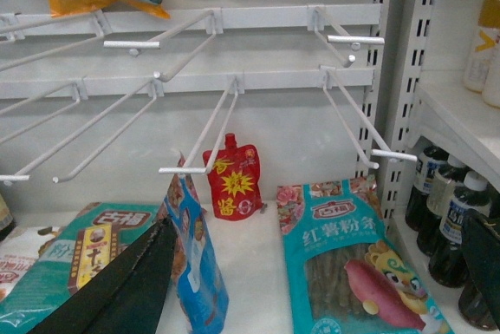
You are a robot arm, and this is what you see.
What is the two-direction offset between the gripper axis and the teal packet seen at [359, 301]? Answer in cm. right 9.1 cm; down 33.0 cm
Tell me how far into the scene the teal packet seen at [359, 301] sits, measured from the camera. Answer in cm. about 45.8 cm
